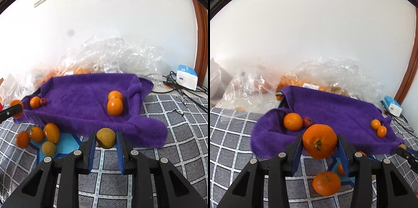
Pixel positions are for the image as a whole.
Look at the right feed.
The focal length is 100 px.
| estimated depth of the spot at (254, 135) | 13.5 centimetres |
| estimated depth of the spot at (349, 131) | 23.6 centimetres |
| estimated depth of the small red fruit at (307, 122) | 20.9 centimetres |
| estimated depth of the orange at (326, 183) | 10.0 centimetres |
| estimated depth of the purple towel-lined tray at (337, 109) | 31.6 centimetres |
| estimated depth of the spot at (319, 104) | 31.6 centimetres |
